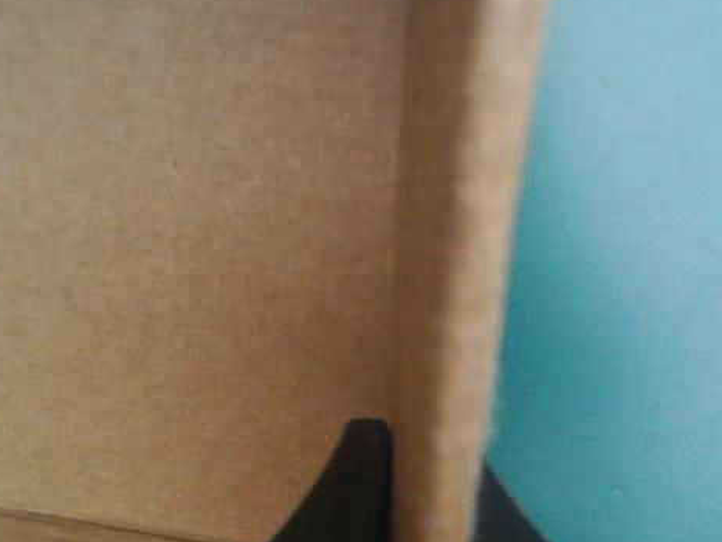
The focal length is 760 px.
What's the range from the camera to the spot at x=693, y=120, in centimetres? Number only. 23.0
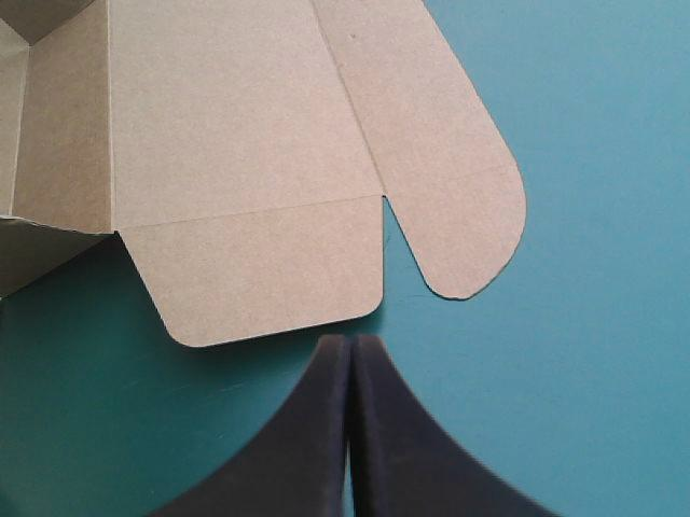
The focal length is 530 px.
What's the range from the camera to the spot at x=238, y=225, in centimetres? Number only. 36.1
